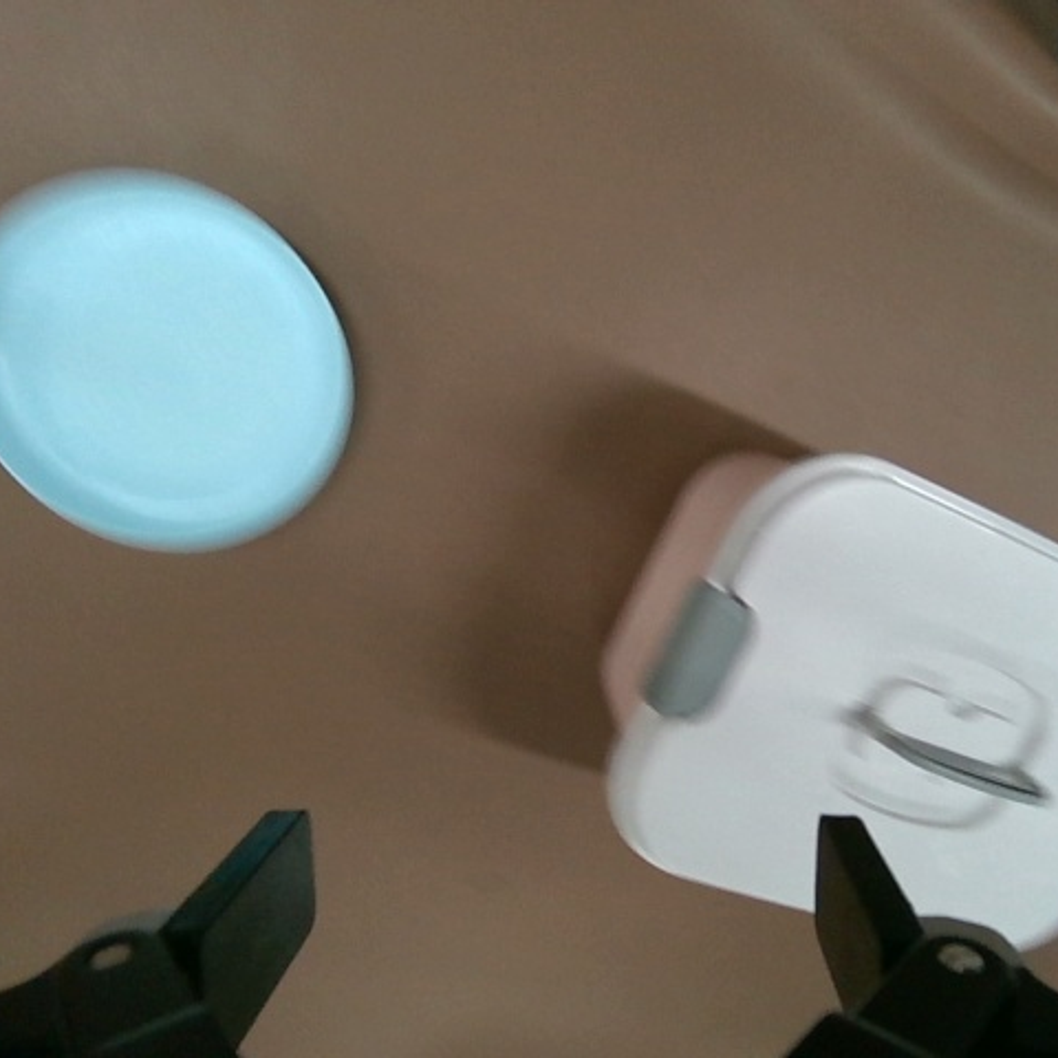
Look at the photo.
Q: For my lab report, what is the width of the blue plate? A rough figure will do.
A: 19 centimeters
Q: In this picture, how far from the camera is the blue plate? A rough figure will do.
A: 45 centimeters
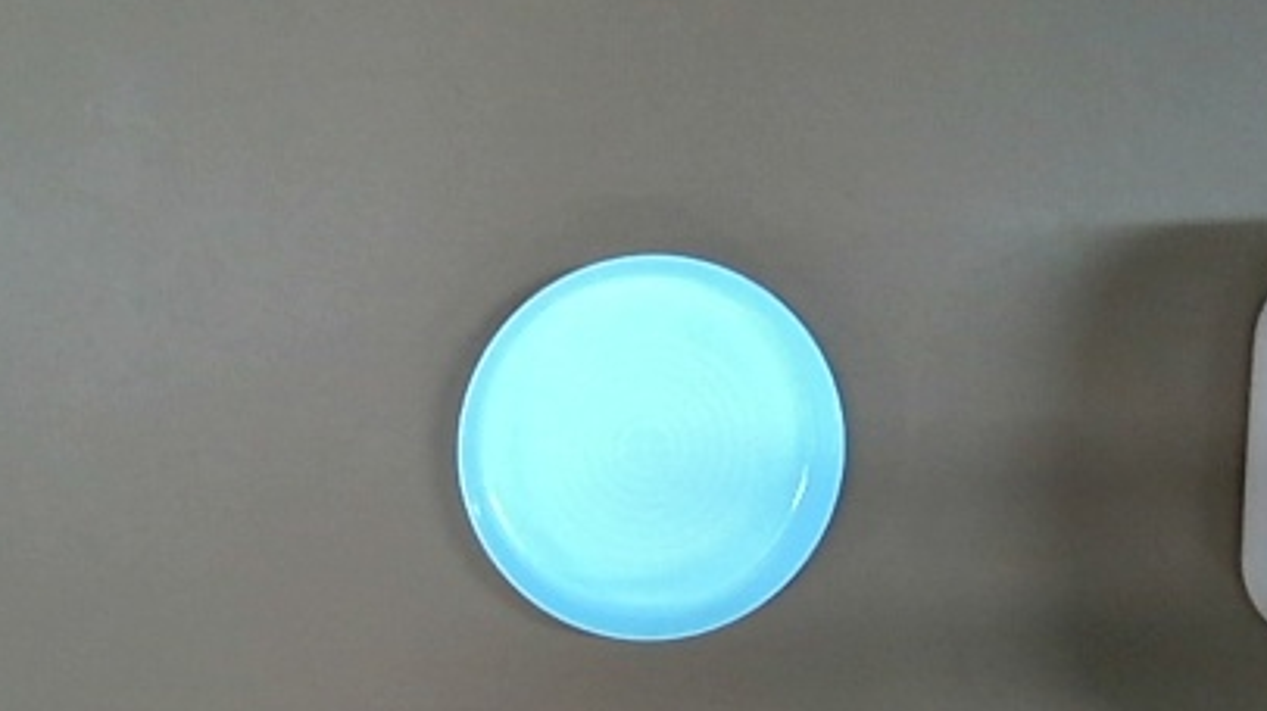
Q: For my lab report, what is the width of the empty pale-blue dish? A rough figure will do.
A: 19 centimeters
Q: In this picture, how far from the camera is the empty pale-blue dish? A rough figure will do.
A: 59 centimeters
